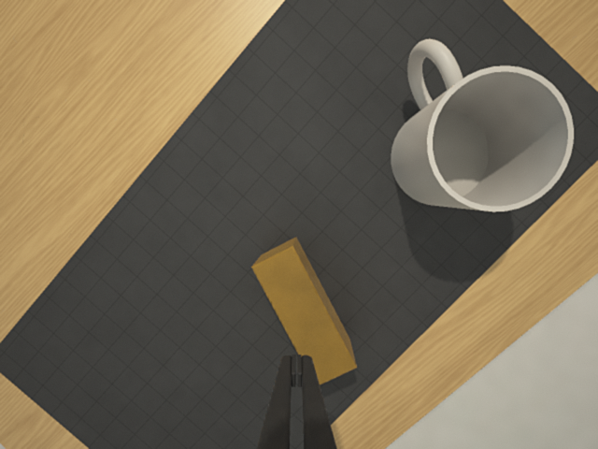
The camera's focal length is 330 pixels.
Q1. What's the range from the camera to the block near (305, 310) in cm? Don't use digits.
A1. Twenty-four centimetres

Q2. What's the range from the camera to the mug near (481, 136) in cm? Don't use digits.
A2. Twenty-seven centimetres

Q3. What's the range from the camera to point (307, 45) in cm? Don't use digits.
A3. Twenty-seven centimetres

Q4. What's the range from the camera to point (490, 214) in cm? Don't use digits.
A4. Twenty-seven centimetres

